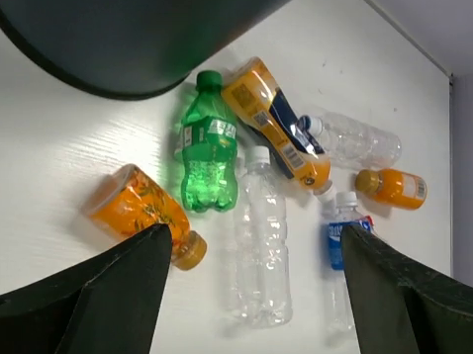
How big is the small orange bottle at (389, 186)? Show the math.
Real size ~ 12.3 cm
Endpoints: (357, 179), (426, 195)
Apparent size = sqrt((426 - 357)**2 + (195 - 179)**2) = 71 px
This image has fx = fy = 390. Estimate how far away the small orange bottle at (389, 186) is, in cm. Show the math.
Distance from the camera = focal length * real size / apparent size = 390 * 12.3 / 71 = 67.6 cm
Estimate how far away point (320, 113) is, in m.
0.611
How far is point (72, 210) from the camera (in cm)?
36.1
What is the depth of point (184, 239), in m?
0.379
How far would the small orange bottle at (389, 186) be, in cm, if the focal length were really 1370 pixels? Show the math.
Distance from the camera = focal length * real size / apparent size = 1370 * 12.3 / 71 = 237.3 cm
